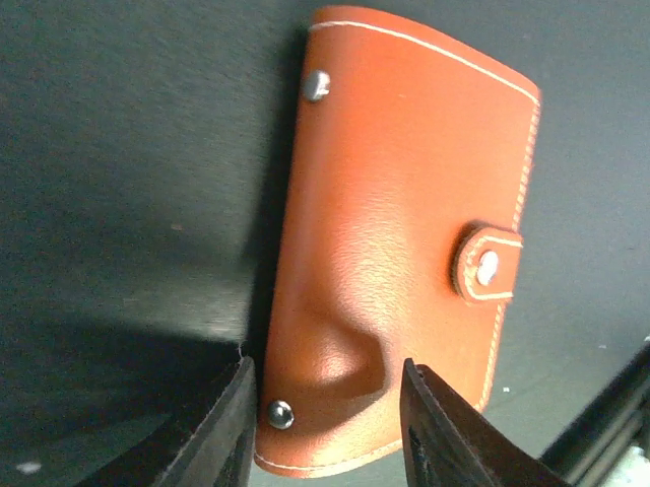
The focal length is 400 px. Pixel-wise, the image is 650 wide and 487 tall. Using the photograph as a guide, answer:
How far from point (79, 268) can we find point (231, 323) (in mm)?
33

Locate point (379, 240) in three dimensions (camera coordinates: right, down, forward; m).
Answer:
(0.012, -0.001, 0.088)

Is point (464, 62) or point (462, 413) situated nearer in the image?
point (462, 413)

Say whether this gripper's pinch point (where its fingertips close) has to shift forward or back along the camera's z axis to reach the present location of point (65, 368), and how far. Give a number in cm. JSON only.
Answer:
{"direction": "back", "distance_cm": 2.2}

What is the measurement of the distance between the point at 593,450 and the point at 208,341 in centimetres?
29.6

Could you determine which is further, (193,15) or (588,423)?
(588,423)

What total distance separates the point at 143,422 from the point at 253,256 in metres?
0.042

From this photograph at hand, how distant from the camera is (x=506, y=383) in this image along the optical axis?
175 millimetres

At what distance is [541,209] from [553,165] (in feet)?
0.059

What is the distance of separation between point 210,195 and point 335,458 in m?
0.066

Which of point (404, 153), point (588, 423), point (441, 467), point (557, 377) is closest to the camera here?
point (441, 467)

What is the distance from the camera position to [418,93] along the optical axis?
0.086 m

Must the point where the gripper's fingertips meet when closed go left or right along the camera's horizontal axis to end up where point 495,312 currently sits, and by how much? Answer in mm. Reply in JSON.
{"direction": "right", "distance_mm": 51}

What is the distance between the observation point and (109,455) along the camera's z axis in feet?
0.266

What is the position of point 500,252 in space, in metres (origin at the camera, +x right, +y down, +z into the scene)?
(0.048, 0.001, 0.110)

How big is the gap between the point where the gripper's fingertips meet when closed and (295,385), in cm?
1.2

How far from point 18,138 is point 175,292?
0.123ft

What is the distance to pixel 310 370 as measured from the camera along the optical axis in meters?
0.086

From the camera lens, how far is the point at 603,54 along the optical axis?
0.543ft

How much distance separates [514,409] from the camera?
185mm

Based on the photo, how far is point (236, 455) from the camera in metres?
0.081

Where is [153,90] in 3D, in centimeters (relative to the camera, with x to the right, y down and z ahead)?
(-3.1, -2.9, 7.2)

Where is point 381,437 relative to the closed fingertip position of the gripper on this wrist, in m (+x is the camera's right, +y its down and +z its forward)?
(0.013, 0.015, 0.004)

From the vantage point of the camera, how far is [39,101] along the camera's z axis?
0.063 m

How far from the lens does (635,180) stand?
213 mm

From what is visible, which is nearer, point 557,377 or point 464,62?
point 464,62

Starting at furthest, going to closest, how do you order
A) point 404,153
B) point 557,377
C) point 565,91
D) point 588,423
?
point 588,423 > point 557,377 > point 565,91 > point 404,153
